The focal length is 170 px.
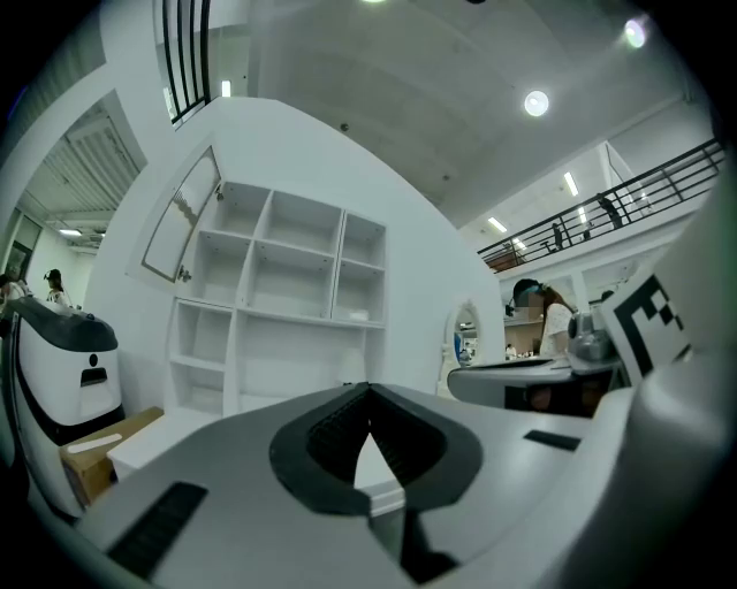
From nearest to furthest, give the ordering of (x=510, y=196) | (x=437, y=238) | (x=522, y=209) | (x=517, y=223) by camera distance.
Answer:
(x=437, y=238) → (x=510, y=196) → (x=522, y=209) → (x=517, y=223)

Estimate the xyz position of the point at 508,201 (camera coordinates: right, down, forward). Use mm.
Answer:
(3353, -2279, 3187)

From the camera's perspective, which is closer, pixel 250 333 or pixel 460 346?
pixel 250 333

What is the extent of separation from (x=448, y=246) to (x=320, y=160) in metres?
1.475

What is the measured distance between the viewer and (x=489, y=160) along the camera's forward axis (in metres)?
2.957

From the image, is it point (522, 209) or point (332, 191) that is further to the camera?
point (522, 209)

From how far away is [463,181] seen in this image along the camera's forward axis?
377.3 cm

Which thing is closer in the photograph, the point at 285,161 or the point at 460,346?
the point at 285,161

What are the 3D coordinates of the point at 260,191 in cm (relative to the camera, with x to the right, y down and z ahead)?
(-60.8, -59.7, 80.3)

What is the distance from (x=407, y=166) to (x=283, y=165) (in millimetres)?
3771

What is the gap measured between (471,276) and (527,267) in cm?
233.9

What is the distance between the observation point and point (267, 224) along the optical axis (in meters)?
0.874

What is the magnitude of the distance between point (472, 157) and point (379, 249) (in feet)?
14.474

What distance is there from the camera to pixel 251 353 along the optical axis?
0.823 meters

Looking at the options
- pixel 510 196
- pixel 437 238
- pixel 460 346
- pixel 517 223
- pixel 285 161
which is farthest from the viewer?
pixel 517 223

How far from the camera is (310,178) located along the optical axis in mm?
1182

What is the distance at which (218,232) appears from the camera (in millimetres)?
651

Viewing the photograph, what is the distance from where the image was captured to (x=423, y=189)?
4.237 meters

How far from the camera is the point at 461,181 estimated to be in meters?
3.845

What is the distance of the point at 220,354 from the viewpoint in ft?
2.414

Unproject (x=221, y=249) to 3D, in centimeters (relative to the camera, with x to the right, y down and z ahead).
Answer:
(-80.8, -26.4, 77.3)

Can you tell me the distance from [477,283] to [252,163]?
243.1 centimetres

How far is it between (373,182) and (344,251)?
0.828m
